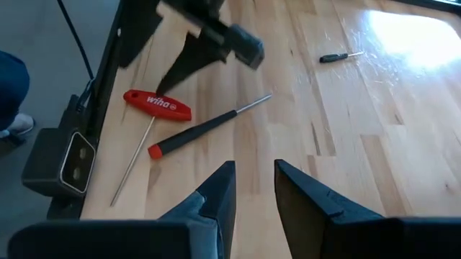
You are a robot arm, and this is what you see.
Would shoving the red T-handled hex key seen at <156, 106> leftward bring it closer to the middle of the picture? no
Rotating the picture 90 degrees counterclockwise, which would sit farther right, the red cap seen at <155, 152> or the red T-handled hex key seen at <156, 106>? the red cap
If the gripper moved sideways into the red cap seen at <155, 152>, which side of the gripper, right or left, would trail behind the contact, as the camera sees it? right
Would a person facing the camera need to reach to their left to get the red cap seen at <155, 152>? no
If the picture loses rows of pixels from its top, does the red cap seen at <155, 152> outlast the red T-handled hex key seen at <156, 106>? yes
